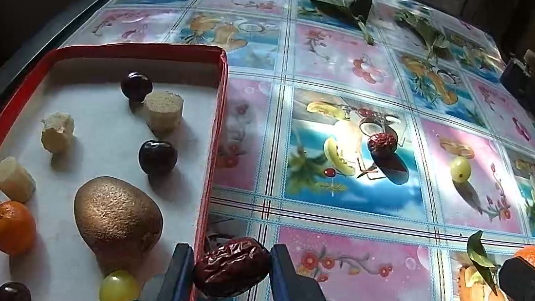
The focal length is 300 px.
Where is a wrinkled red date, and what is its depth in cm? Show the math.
Location: (235, 266)
Opposite edges: (197, 288), (266, 250)
Size in pixels = sqrt((266 - 197)^2 + (288 - 250)^2) = 79 px
Actual size: about 3.0 cm
Depth = focal length * actual size / size in pixels = 300 * 3.0 / 79 = 11.4 cm
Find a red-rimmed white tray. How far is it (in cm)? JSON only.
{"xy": [76, 79], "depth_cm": 27.9}
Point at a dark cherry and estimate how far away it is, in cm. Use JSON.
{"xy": [11, 299], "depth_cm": 13.4}
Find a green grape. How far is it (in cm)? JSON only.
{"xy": [119, 288], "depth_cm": 14.8}
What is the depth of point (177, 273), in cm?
9.9
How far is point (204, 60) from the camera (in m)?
0.278
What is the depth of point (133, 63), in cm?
28.3
